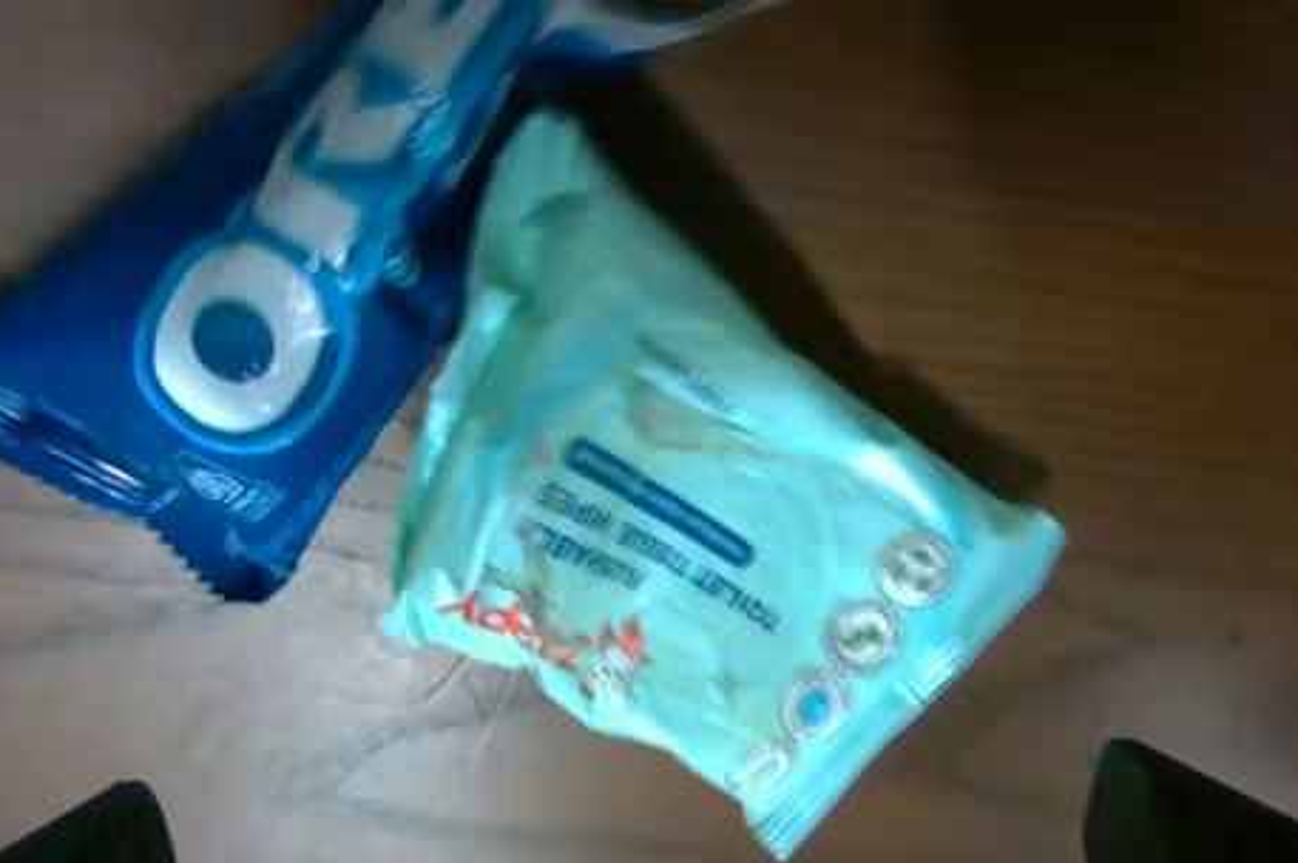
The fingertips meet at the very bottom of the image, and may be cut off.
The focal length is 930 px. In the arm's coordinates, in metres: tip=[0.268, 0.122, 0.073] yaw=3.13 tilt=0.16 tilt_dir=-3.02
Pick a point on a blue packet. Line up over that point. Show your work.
Blue packet: pixel (186, 373)
Where the gripper would land: (550, 609)
Error right in the picture ≈ -0.046 m
Error up in the picture ≈ 0.038 m
Picture right, in the arm's axes = (cos(yaw), sin(yaw)) = (cos(3.13), sin(3.13)) = (-1.000, 0.012)
Picture up, in the arm's axes = (-sin(yaw), cos(yaw)) = (-0.012, -1.000)
Move = error right · picture right + error up · picture up = -0.046 · (-1.000, 0.012) + 0.038 · (-0.012, -1.000) = (0.046, -0.039) m
Target = tip + move = (0.268, 0.122) + (0.046, -0.039) = (0.314, 0.083) m
Distance to move = √(0.046² + (-0.039)²) = 0.060 m
Lined up already (within 0.02 m)? 0.060 ≥ 0.02, so no
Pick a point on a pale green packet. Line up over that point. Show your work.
Pale green packet: pixel (688, 540)
Where the gripper would land: (550, 609)
Error right in the picture ≈ 0.024 m
Error up in the picture ≈ 0.005 m
Picture right, in the arm's axes = (cos(yaw), sin(yaw)) = (cos(3.13), sin(3.13)) = (-1.000, 0.012)
Picture up, in the arm's axes = (-sin(yaw), cos(yaw)) = (-0.012, -1.000)
Move = error right · picture right + error up · picture up = 0.024 · (-1.000, 0.012) + 0.005 · (-0.012, -1.000) = (-0.024, -0.005) m
Target = tip + move = (0.268, 0.122) + (-0.024, -0.005) = (0.244, 0.117) m
Distance to move = √((-0.024)² + (-0.005)²) = 0.025 m
Lined up already (within 0.02 m)? 0.025 ≥ 0.02, so no
